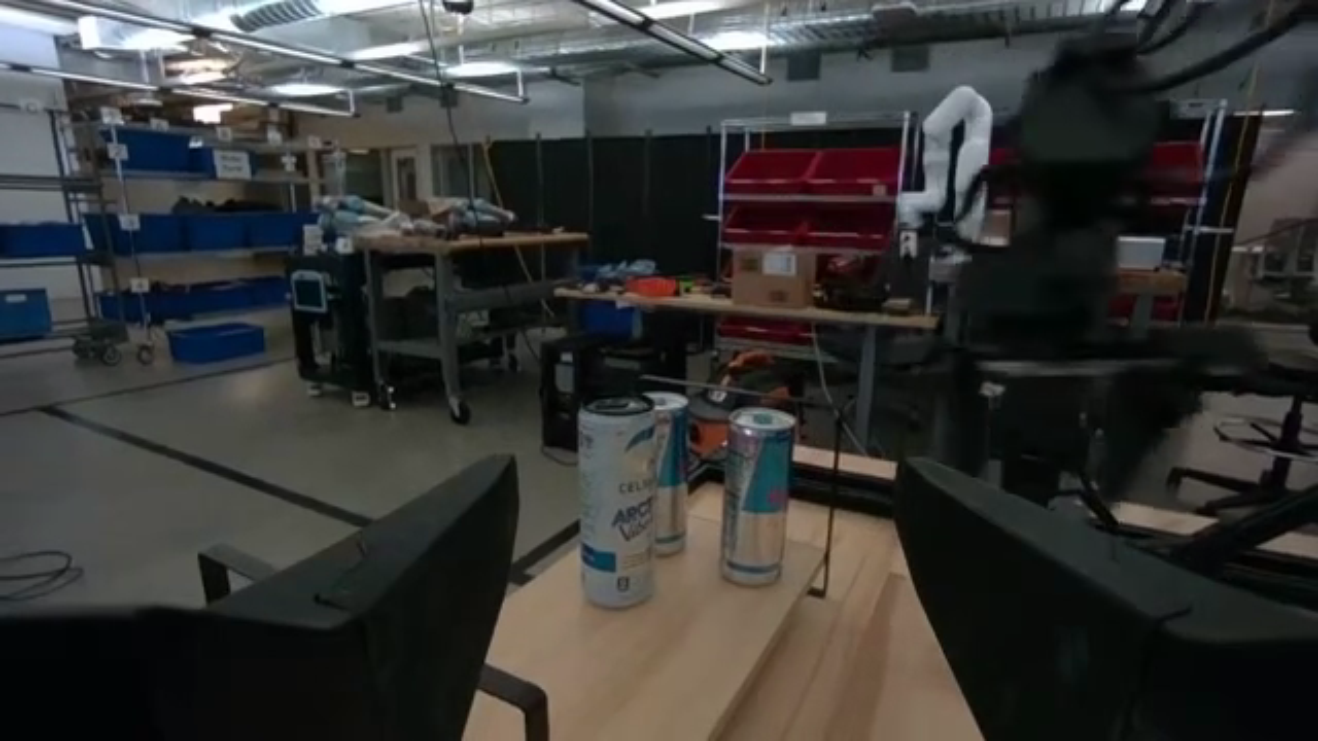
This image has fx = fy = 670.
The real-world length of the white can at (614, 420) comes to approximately 16 cm.
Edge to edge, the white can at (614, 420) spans 5 cm.
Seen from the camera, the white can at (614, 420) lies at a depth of 46 cm.
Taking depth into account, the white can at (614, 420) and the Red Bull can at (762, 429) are 12 cm apart.
